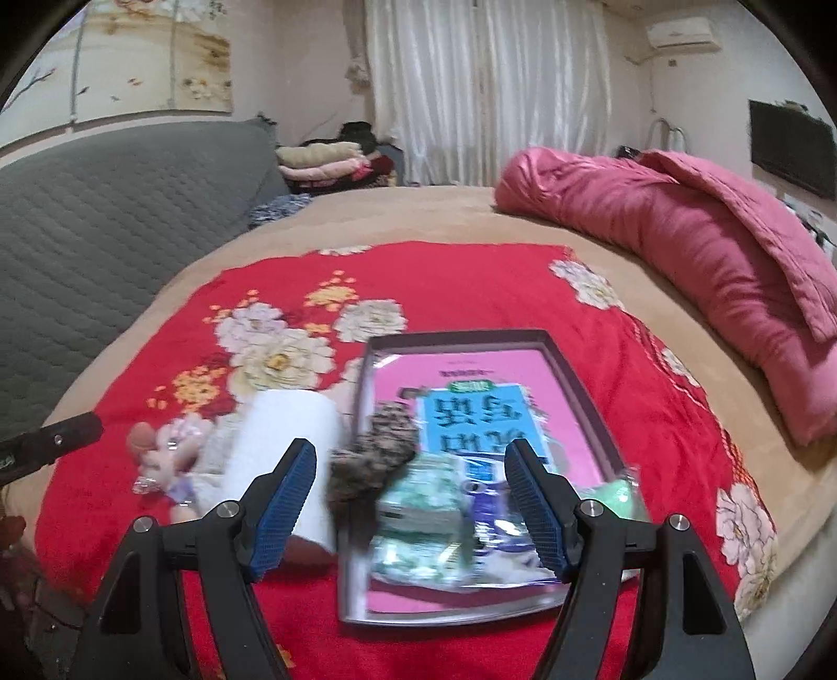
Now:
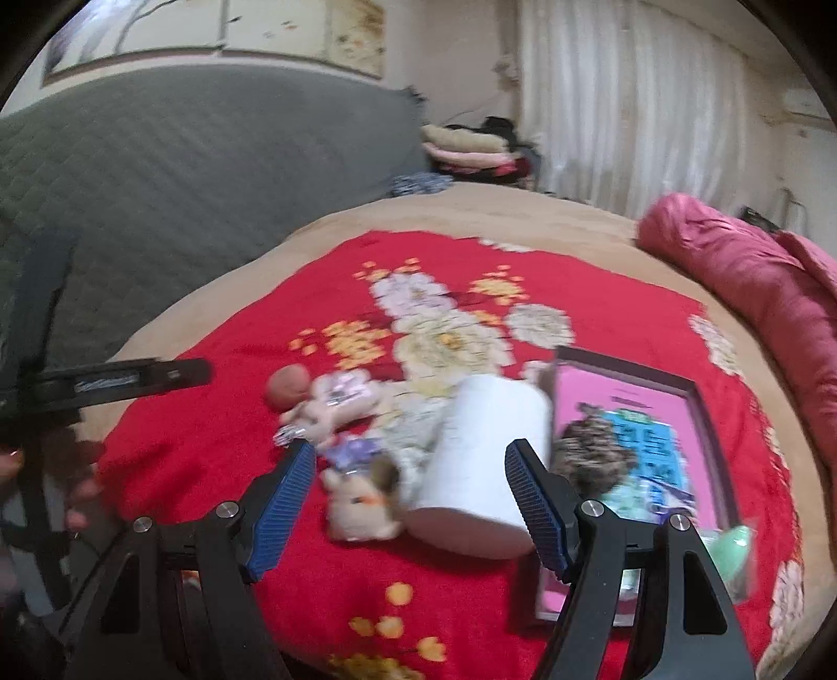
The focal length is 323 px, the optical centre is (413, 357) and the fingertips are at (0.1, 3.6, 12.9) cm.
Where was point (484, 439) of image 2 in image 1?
[259, 453]
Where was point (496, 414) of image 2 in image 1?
[272, 426]
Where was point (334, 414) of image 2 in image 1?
[172, 457]
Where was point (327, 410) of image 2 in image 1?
[167, 456]
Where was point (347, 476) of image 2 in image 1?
[179, 510]
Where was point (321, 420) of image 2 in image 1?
[163, 466]
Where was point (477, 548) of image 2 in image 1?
[285, 556]
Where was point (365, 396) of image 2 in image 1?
[196, 436]
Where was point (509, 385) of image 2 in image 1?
[287, 394]
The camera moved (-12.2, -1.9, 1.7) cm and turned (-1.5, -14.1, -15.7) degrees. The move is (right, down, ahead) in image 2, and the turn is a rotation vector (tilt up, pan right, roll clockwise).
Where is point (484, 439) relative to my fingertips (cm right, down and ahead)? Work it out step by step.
Same point in image 1: (259, 453)
Lens distortion: too large to triangulate
Depth by eye ≈ 20.9 cm
Right of the camera ≈ 4.8 cm
Down from the camera ≈ 5.5 cm
Offset = (right, down, depth) - fingertips = (4.8, 5.5, 20.9) - (0.1, 3.6, 12.9) = (4.7, 1.9, 8.0) cm
If I closed now, would that point be between the fingertips? no
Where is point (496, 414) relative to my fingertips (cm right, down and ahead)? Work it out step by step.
Same point in image 1: (272, 426)
Lens distortion: too large to triangulate
Depth by eye ≈ 22.6 cm
Right of the camera ≈ 6.0 cm
Down from the camera ≈ 4.1 cm
Offset = (right, down, depth) - fingertips = (6.0, 4.1, 22.6) - (0.1, 3.6, 12.9) = (5.9, 0.5, 9.7) cm
If I closed now, would that point be between the fingertips? no
